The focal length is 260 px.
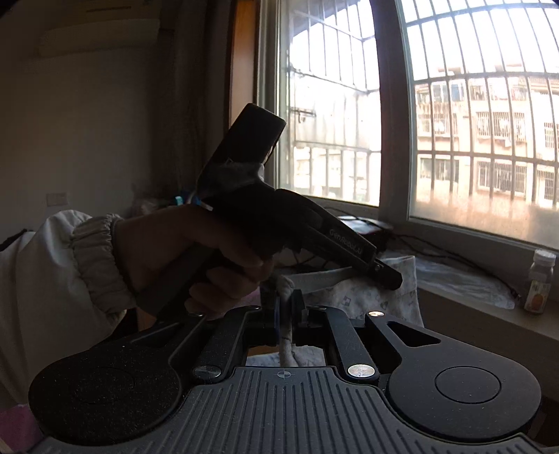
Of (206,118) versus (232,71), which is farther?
(206,118)

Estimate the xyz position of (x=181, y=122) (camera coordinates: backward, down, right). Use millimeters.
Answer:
(-1307, -653, -581)

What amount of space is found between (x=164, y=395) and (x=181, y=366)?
1.8 cm

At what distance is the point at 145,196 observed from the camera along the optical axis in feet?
5.227

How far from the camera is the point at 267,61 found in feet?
2.897

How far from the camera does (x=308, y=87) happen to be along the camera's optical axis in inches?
31.99

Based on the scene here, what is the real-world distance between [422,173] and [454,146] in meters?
0.089

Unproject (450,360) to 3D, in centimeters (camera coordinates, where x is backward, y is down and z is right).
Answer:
(-5.4, 3.3, 4.5)

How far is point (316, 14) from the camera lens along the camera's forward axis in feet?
2.244

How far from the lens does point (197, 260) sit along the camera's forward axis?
179mm

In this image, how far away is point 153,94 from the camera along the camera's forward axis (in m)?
1.425

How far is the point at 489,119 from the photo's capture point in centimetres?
32.6

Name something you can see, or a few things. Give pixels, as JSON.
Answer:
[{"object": "pale printed garment", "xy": [363, 297]}]

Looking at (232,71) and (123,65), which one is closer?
(232,71)

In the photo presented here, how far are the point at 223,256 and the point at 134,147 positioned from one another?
1744 millimetres

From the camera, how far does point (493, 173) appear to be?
33.8 centimetres

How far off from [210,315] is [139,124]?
176.9 centimetres

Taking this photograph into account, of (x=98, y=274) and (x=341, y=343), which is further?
(x=98, y=274)
